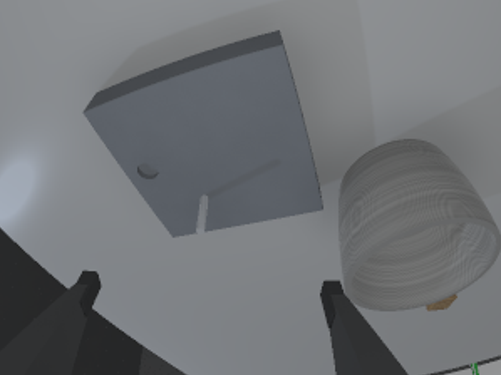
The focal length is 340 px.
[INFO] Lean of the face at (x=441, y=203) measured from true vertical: 1 deg
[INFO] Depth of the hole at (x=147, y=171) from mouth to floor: 0.4cm
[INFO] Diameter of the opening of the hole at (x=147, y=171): 1.3cm
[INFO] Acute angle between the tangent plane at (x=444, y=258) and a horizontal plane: 86 deg
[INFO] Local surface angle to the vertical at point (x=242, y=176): 90 deg
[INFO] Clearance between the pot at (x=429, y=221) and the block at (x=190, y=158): 1.0cm
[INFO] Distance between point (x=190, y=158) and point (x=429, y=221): 12.9cm
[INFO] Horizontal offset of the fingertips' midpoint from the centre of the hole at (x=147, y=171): 4.6cm
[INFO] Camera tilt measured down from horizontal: 45 deg
